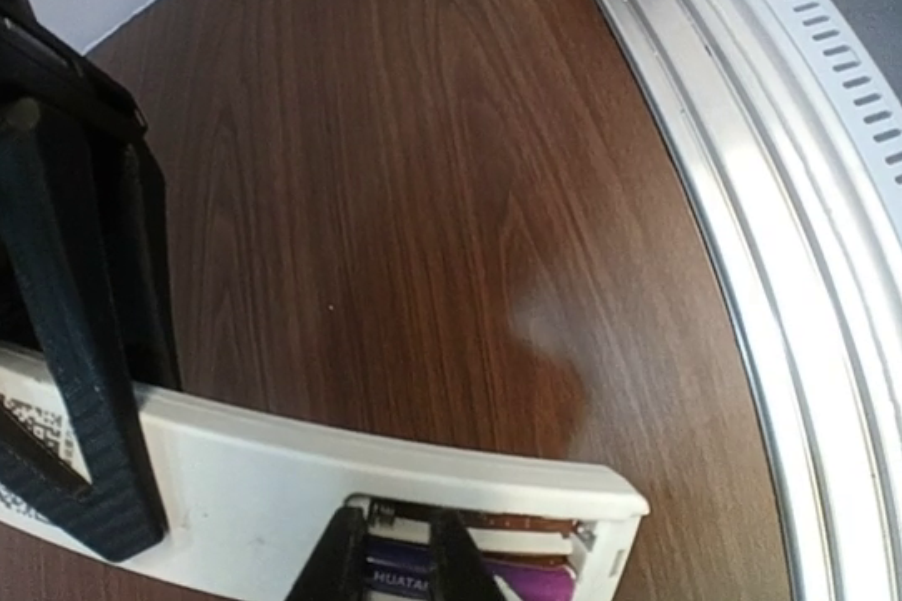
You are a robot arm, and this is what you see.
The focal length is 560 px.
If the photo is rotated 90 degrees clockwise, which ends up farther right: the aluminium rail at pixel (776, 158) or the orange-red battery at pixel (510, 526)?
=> the aluminium rail
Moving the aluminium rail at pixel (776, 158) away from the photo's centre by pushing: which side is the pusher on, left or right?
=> left
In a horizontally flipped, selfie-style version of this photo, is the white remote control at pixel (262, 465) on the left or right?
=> right
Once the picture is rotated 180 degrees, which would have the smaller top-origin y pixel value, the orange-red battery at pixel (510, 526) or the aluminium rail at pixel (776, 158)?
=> the orange-red battery
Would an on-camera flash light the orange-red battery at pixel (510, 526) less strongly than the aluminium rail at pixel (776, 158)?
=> no
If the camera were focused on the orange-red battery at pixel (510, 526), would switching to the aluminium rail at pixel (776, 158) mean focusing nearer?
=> no
